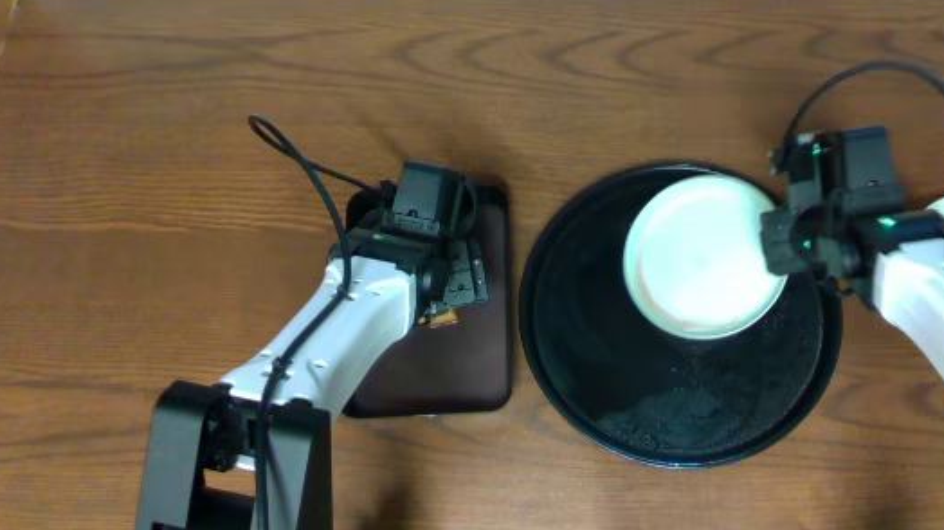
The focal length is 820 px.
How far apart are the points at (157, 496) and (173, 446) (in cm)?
3.0
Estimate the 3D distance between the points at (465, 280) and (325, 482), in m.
0.369
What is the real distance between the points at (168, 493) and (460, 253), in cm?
41.5
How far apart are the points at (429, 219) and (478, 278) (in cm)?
15.9
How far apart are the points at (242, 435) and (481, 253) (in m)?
0.403
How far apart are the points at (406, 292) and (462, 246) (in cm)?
21.8
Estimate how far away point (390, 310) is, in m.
0.594
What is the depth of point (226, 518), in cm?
45.9
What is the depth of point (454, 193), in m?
0.726
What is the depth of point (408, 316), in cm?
62.1
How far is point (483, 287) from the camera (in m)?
0.844
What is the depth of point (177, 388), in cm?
45.9
